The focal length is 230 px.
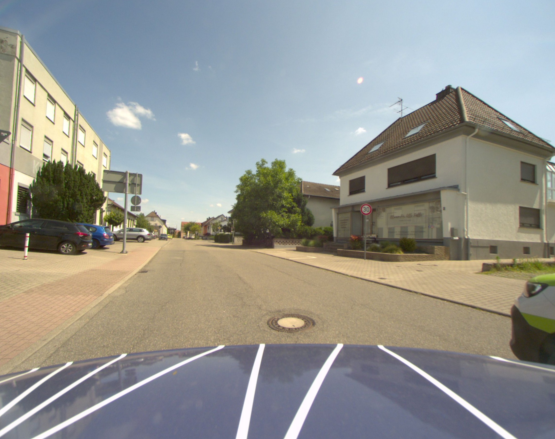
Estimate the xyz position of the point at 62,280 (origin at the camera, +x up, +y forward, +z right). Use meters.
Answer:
(-1.77, 6.23, -6.26)

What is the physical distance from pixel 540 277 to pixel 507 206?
923 centimetres

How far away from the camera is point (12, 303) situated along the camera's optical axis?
423 centimetres

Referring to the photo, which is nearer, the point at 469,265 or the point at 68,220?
the point at 469,265

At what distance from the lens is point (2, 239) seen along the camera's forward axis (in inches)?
339

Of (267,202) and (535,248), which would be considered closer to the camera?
(535,248)

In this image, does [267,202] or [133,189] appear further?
[267,202]

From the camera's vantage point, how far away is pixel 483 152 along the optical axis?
14.4 m

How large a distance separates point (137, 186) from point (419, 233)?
17.4 m

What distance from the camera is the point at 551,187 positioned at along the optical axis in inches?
784

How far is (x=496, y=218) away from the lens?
14.7m

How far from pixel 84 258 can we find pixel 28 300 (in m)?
6.84

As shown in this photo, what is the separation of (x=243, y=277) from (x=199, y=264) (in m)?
3.85

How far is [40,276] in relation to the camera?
6257mm

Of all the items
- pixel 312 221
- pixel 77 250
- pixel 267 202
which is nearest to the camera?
pixel 77 250

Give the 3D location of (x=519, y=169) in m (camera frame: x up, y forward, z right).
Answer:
(3.17, 15.96, 15.39)

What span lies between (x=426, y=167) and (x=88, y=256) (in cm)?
2013

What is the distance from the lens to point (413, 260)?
11.7 meters

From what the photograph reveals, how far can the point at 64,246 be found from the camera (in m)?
9.57

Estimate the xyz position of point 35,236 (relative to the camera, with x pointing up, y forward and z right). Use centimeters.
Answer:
(-71, 909, -1029)

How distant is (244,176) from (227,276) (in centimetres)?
1956

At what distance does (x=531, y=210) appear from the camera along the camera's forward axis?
54.4 feet

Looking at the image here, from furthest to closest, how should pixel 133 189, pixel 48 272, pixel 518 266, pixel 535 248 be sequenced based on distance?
pixel 535 248
pixel 133 189
pixel 518 266
pixel 48 272
